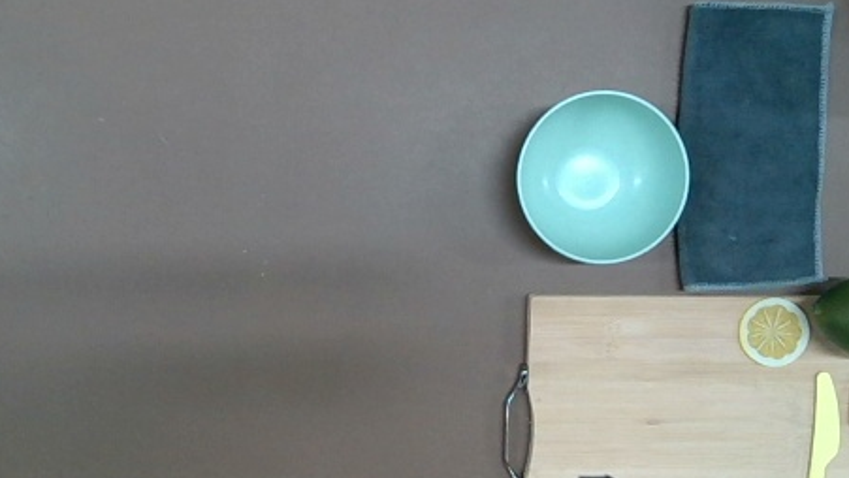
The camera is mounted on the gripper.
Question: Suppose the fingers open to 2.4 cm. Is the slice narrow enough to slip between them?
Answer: No.

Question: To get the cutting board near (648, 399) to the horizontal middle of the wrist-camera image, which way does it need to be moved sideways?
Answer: Left.

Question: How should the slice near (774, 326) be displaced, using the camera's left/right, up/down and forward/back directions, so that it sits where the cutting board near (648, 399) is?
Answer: Left 10.4 cm; down 6.2 cm; forward 0.6 cm.

